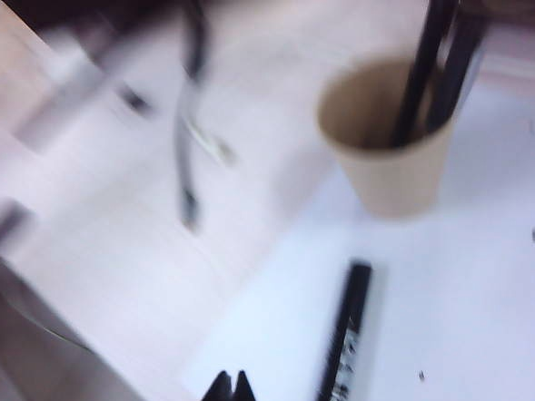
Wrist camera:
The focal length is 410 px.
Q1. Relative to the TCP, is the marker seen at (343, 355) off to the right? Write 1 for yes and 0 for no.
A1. 1

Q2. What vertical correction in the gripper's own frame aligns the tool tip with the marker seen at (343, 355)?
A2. down by 0.119 metres

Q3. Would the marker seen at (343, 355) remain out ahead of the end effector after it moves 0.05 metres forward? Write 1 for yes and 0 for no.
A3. 1

